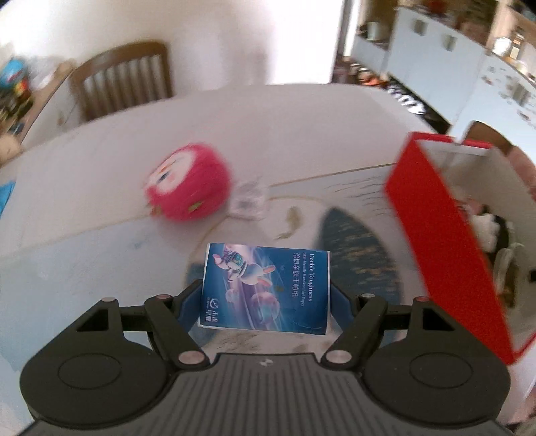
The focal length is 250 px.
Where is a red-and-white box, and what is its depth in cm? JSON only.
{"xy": [446, 241], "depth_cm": 21.5}
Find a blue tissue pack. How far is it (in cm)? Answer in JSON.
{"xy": [266, 288], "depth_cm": 13.1}
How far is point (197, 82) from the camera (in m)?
1.028
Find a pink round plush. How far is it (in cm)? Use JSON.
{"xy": [189, 181], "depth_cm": 23.6}
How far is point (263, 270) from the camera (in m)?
0.137
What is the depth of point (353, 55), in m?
2.350
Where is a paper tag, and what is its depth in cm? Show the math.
Location: (250, 201)
Opposite edges: (245, 219), (252, 180)
Apparent size = √((252 − 245)² + (219 − 180)²) = 40 px
Real size ≈ 4.9 cm
Depth = focal length × real size ÷ apparent size = 250 × 4.9 ÷ 40 = 30.6 cm
